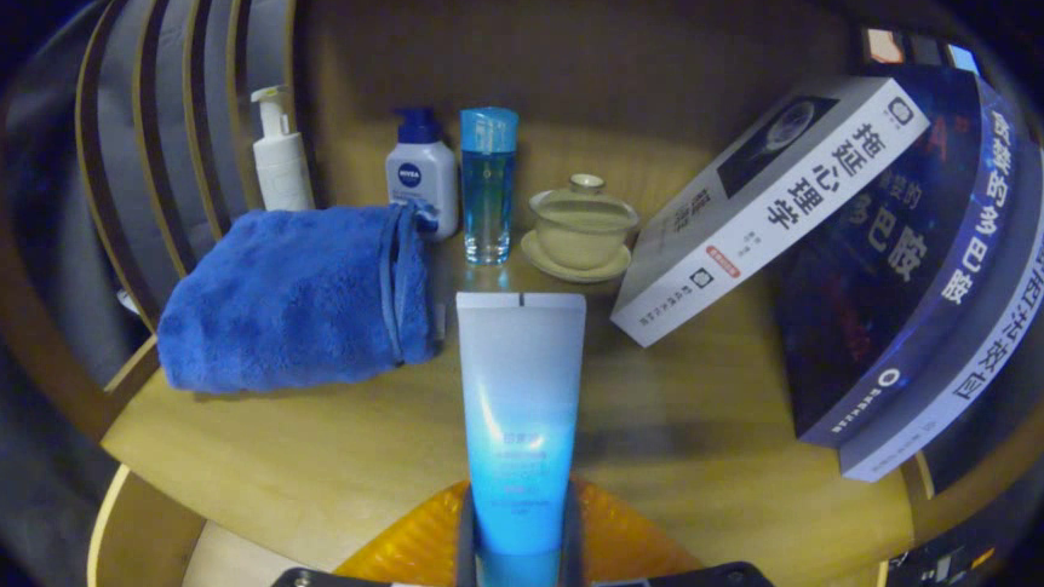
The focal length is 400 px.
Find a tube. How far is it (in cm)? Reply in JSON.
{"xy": [518, 329], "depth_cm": 10.3}
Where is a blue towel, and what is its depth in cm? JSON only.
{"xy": [298, 311], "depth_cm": 17.5}
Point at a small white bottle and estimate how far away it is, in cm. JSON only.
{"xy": [422, 162], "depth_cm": 28.3}
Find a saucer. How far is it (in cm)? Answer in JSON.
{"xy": [615, 265], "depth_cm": 28.9}
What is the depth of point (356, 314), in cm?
18.5
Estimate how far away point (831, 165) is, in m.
0.13
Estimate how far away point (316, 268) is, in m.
0.19
